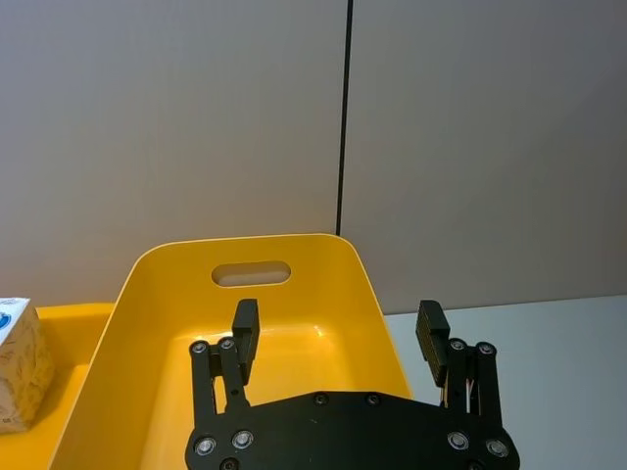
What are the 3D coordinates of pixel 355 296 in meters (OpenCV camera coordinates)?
(0.037, 0.057, 0.360)

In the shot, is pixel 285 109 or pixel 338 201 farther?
pixel 338 201

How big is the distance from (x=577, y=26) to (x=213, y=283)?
388mm

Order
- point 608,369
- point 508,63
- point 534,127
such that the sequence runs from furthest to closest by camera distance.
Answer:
point 608,369 → point 534,127 → point 508,63

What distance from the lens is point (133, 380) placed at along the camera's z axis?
1.024 ft

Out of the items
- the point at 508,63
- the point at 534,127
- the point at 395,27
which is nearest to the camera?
the point at 395,27

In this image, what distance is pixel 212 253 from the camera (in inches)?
14.78

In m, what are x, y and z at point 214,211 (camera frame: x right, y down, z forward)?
(-0.093, -0.022, 0.355)

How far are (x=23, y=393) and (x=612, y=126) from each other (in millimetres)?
565

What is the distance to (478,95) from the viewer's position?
1.054ft

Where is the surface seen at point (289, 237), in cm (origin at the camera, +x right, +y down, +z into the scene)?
(-2.5, 0.2, 37.9)

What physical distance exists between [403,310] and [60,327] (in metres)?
0.357

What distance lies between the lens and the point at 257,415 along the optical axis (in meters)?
0.112

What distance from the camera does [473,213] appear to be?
391 mm

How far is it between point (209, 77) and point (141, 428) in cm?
28.7

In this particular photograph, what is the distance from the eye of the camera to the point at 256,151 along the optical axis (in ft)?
1.074

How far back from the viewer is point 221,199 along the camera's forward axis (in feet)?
1.145

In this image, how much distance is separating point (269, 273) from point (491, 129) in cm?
25.2

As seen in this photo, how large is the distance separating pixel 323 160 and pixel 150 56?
15.5 cm

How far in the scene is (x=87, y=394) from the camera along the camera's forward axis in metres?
0.241

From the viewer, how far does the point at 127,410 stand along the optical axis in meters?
0.293

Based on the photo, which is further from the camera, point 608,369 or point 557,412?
point 608,369

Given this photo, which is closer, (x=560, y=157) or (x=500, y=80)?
(x=500, y=80)
